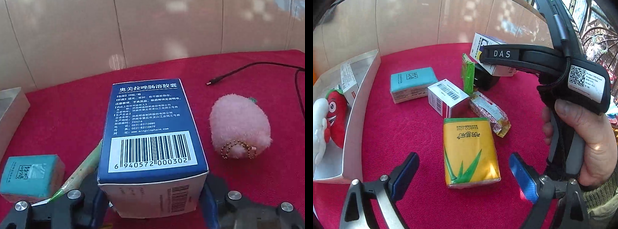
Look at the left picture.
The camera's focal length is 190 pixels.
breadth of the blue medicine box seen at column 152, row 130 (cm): 5
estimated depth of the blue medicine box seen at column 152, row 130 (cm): 10
